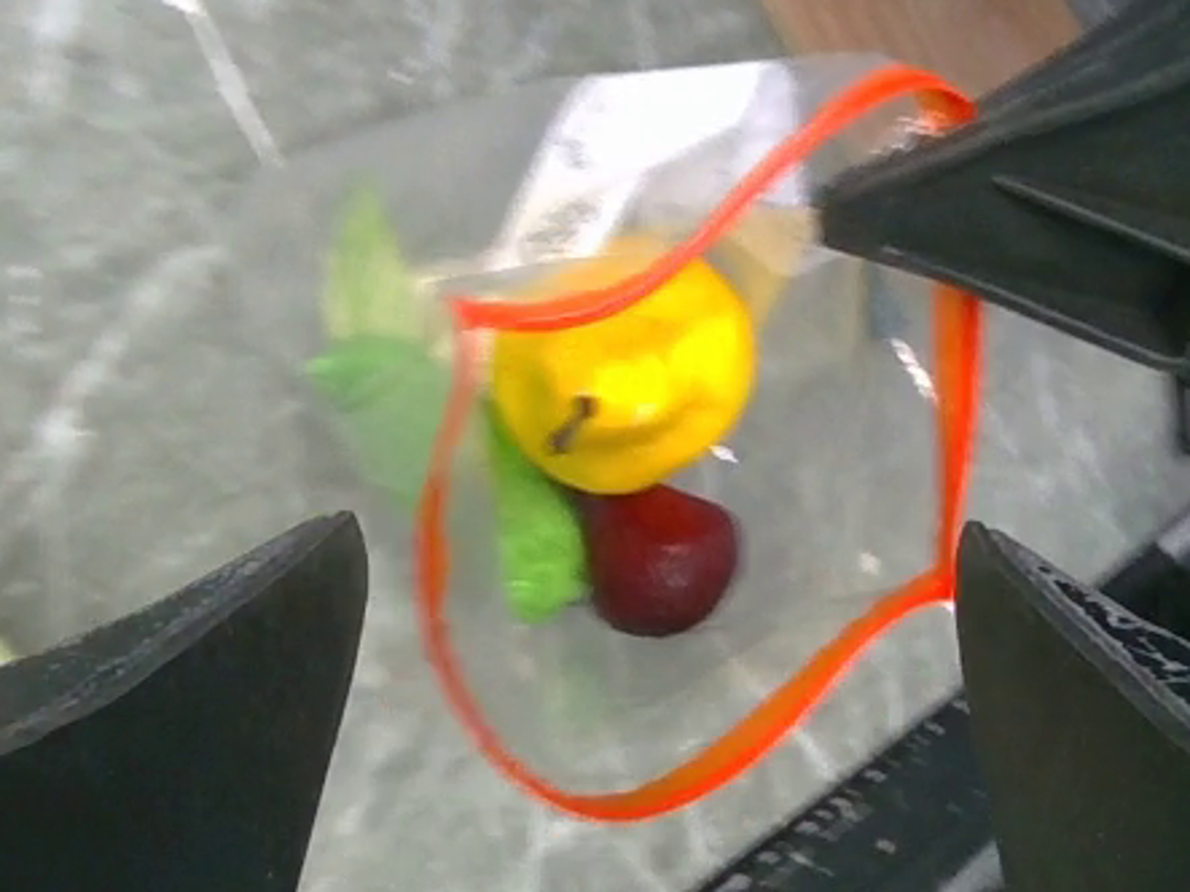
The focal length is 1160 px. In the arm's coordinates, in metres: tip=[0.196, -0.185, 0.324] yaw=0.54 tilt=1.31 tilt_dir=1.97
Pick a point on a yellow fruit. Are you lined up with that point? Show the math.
Yellow fruit: at (646, 377)
Spot straight below the gripper: (264, 747)
Offset right in the picture: about 0.049 m
Offset up in the picture: about 0.076 m
Picture right, in the arm's axes = (cos(yaw), sin(yaw)) = (cos(0.54), sin(0.54)) = (0.858, 0.514)
Picture up, in the arm's axes = (-sin(yaw), cos(yaw)) = (-0.514, 0.858)
Move = offset right * picture right + offset up * picture up = 0.049 * (0.858, 0.514) + 0.076 * (-0.514, 0.858) = (0.003, 0.090) m
New position = tip + move = (0.196, -0.185) + (0.003, 0.090) = (0.199, -0.095) m
Distance to move = sqrt(0.003^2 + 0.090^2) = 0.090 m
Lined up (within 0.02 m)? 0.090 >= 0.02, so no
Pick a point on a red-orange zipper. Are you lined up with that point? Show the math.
Red-orange zipper: at (699, 769)
Spot straight below the gripper: (264, 747)
Offset right in the picture: about 0.168 m
Offset up in the picture: about 0.001 m
Picture right, in the arm's axes = (cos(yaw), sin(yaw)) = (cos(0.54), sin(0.54)) = (0.858, 0.514)
Picture up, in the arm's axes = (-sin(yaw), cos(yaw)) = (-0.514, 0.858)
Move = offset right * picture right + offset up * picture up = 0.168 * (0.858, 0.514) + 0.001 * (-0.514, 0.858) = (0.144, 0.087) m
New position = tip + move = (0.196, -0.185) + (0.144, 0.087) = (0.340, -0.098) m
Distance to move = sqrt(0.144^2 + 0.087^2) = 0.168 m
Lined up (within 0.02 m)? 0.168 >= 0.02, so no
